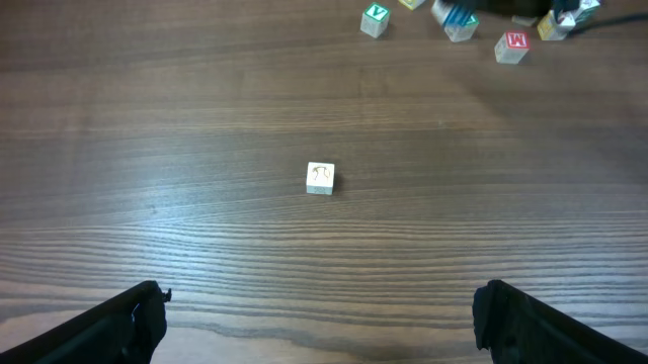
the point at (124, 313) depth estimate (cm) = 7.6
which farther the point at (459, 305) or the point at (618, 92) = point at (618, 92)
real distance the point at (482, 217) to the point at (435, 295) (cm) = 11.0
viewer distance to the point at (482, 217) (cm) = 39.2
